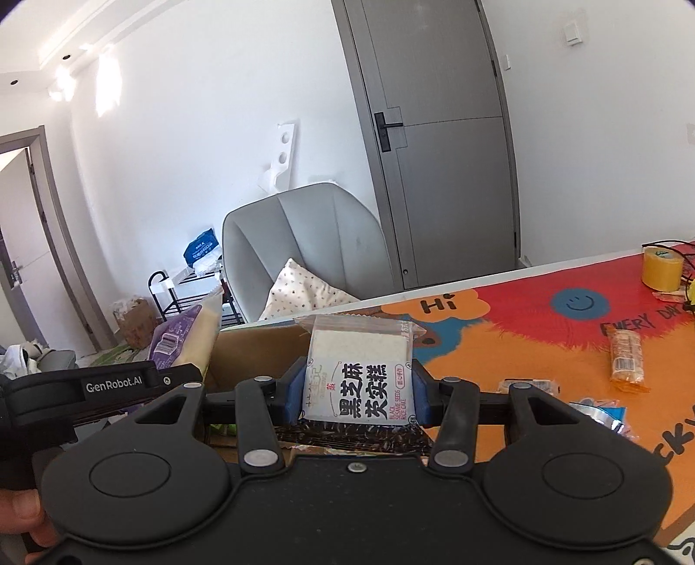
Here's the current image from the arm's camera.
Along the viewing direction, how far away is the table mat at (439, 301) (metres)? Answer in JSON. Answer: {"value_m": 0.490}
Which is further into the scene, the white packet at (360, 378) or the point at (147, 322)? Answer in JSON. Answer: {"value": "point at (147, 322)"}
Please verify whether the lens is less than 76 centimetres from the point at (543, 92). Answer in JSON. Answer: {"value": false}
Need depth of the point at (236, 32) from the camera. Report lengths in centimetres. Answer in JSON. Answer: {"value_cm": 141.2}
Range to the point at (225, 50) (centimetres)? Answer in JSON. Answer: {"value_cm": 146.3}
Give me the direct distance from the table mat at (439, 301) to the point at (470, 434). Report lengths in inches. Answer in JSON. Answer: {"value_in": 17.2}
